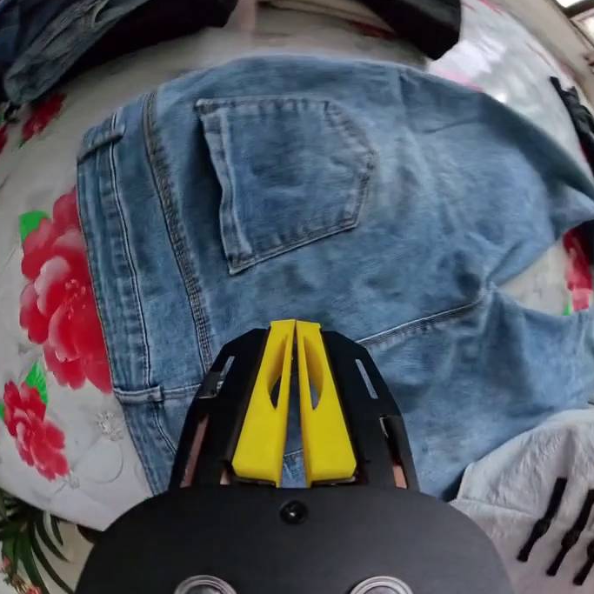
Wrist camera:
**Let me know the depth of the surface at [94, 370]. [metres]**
approx. 0.171 m

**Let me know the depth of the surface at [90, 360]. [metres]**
approx. 0.170 m

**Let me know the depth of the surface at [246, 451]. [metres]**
approx. 0.061 m

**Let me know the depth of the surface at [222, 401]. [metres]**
approx. 0.075 m

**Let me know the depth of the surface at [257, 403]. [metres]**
approx. 0.077 m

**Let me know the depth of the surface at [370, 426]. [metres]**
approx. 0.068 m

